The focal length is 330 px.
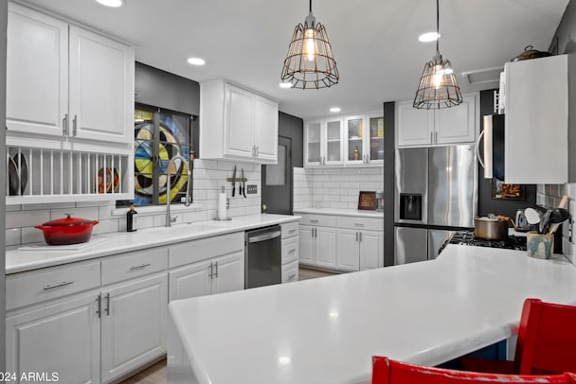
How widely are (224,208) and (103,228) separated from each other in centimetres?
124

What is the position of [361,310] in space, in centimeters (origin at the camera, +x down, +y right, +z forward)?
(37, 23, 104)

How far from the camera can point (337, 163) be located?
16.5 feet

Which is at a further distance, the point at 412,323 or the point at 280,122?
the point at 280,122

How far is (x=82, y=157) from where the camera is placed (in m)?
2.45

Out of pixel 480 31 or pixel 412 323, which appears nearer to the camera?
pixel 412 323

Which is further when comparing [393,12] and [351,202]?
[351,202]

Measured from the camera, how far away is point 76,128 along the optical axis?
2210 mm

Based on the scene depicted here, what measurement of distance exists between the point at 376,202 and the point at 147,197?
3.27 metres

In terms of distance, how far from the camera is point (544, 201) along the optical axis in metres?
2.78

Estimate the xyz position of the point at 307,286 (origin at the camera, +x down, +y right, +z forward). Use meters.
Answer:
(0.36, 0.08, 1.29)

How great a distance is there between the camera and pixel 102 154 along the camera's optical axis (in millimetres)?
2480

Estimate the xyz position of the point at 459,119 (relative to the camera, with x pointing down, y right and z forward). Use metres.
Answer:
(-0.85, 2.00, 3.88)

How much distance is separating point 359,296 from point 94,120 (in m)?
2.14

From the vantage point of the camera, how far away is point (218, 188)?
3766 millimetres

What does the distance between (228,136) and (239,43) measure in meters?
1.08

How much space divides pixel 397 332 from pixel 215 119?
2966mm

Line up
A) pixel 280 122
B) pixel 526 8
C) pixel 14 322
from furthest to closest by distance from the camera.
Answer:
1. pixel 280 122
2. pixel 526 8
3. pixel 14 322

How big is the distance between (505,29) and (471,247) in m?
1.51

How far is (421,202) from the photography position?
400cm

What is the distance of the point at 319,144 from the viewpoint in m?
5.25

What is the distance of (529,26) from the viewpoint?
2.23 metres

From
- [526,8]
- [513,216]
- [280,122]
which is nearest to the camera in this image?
[526,8]
